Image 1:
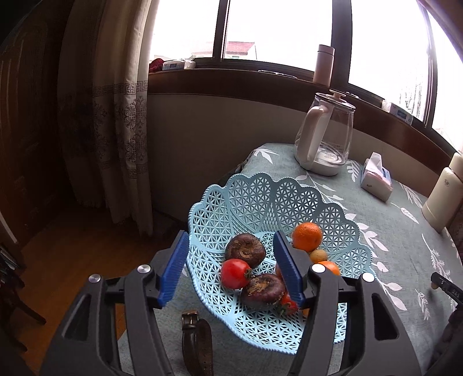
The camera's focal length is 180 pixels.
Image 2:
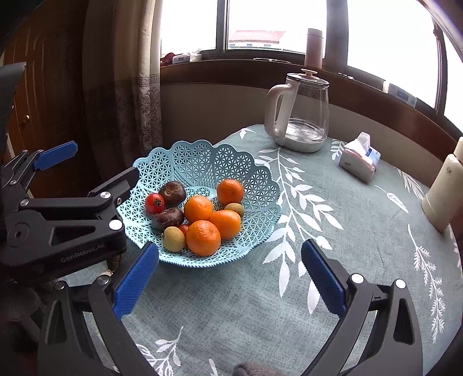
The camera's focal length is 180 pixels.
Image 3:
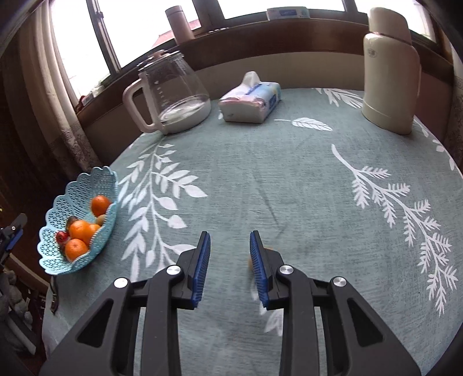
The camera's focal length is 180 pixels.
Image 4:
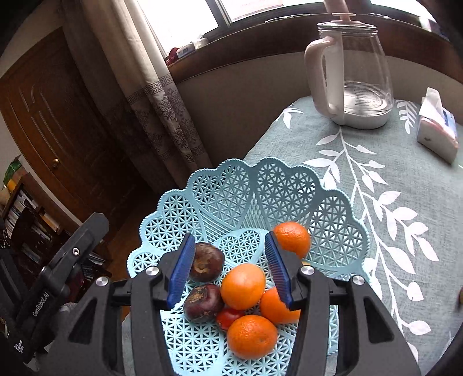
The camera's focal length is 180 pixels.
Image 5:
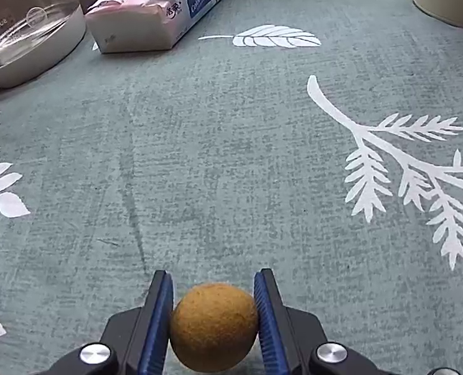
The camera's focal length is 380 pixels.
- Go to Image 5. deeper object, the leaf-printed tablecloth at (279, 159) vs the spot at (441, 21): The spot at (441, 21)
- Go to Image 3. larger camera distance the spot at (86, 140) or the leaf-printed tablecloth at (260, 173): The spot at (86, 140)
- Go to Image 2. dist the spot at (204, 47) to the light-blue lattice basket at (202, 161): 31.7in
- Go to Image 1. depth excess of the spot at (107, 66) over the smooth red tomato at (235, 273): 15.8in
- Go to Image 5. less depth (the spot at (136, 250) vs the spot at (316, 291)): The spot at (316, 291)
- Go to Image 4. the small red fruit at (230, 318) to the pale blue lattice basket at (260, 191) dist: 5.2in
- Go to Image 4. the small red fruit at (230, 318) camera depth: 4.9in
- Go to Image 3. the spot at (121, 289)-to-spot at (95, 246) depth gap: 4.3in
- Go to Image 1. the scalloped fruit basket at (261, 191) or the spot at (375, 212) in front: The scalloped fruit basket at (261, 191)
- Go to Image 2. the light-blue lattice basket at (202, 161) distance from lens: 11.9in
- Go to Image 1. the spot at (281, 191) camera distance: 9.6in
